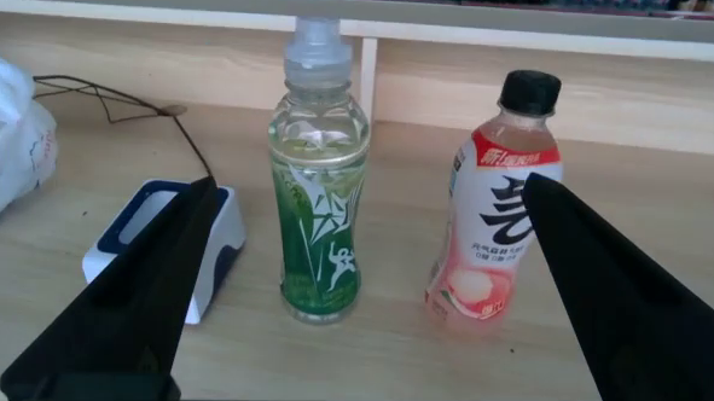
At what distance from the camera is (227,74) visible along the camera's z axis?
627mm

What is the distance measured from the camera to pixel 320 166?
24.3 cm

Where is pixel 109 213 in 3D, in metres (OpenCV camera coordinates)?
(-0.278, 0.014, 0.432)

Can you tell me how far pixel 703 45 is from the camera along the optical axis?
398 mm

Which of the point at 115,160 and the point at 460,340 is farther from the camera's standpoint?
the point at 115,160

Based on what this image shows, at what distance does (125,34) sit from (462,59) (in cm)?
52.3

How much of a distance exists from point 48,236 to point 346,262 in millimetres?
327

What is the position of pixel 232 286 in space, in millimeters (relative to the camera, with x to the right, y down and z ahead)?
(-115, 80, 360)

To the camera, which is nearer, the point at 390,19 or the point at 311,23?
the point at 311,23

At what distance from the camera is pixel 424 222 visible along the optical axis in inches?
17.27

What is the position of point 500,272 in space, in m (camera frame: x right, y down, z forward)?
(0.100, 0.050, 0.279)

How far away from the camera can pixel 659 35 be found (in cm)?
42.2

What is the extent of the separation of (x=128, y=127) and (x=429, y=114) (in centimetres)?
45.5

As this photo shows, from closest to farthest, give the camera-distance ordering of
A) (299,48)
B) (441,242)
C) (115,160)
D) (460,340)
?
(299,48)
(460,340)
(441,242)
(115,160)

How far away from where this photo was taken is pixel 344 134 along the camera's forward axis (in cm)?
24.5

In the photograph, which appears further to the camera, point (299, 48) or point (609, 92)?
point (609, 92)

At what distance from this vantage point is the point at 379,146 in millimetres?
556

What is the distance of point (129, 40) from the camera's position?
0.620 m

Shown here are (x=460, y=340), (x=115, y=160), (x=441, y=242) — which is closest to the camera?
(x=460, y=340)

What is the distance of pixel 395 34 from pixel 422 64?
114 millimetres

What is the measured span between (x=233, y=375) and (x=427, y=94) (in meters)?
0.445

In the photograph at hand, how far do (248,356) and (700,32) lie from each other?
1.840 ft

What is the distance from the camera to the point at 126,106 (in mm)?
638
